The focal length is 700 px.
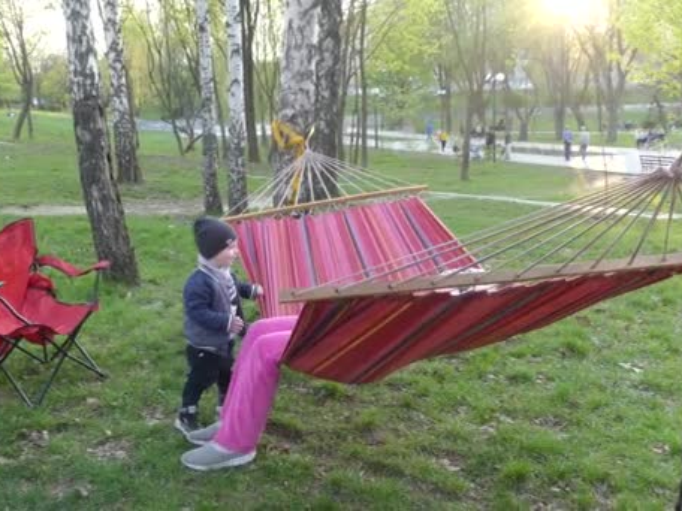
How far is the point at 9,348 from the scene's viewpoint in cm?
339

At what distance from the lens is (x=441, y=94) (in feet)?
106

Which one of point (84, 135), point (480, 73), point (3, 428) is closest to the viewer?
point (3, 428)

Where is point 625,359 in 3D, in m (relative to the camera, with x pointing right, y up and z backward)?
(1.76, -0.64, -4.42)

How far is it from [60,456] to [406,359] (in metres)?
1.53

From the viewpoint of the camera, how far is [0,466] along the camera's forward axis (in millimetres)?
2803

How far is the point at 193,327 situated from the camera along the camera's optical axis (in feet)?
9.78

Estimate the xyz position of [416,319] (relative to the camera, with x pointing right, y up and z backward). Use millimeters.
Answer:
(245, -207, -2302)

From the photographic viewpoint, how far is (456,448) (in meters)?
3.15

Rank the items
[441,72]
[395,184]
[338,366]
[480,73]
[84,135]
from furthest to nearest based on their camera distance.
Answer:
[441,72]
[480,73]
[84,135]
[395,184]
[338,366]

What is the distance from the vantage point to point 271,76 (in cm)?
2491

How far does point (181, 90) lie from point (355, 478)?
24581 millimetres

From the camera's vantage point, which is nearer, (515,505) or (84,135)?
(515,505)

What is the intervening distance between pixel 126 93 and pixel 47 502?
9.86 m

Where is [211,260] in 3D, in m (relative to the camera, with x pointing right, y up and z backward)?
(-0.55, -0.02, -3.00)

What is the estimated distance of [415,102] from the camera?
31.5 meters

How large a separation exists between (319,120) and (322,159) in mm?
1346

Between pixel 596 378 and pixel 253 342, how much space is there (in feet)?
7.28

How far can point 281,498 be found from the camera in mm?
2671

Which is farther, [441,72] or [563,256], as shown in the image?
[441,72]

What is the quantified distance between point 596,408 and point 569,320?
156 centimetres

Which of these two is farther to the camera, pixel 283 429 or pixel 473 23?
pixel 473 23

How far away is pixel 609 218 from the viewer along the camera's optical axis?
7.40 ft
